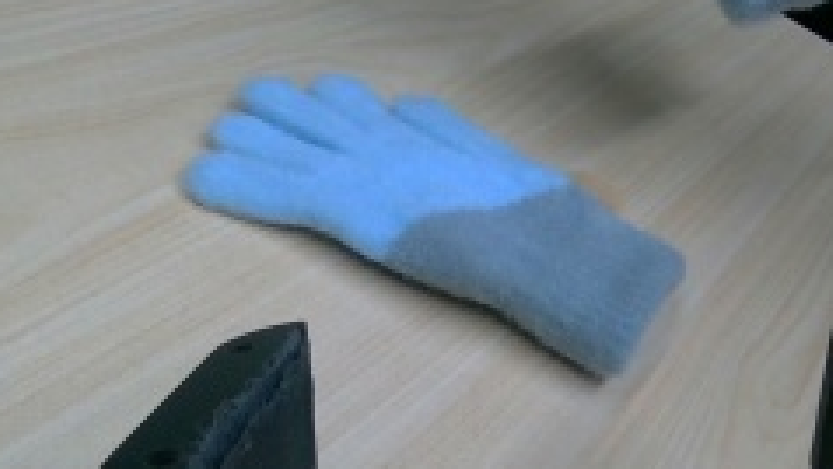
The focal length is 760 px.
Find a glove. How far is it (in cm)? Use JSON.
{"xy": [372, 173], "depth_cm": 20.8}
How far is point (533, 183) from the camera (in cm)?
22.5
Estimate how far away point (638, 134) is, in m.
0.289
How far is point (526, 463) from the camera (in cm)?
17.2
